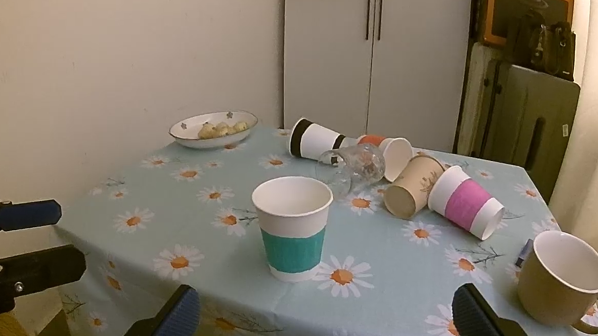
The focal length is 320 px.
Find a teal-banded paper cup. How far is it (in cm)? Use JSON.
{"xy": [292, 236], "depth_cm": 28.0}
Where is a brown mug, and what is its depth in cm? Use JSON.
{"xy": [563, 284], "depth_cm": 21.4}
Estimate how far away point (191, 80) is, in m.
1.026
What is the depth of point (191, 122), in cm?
71.6
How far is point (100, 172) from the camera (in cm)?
71.6
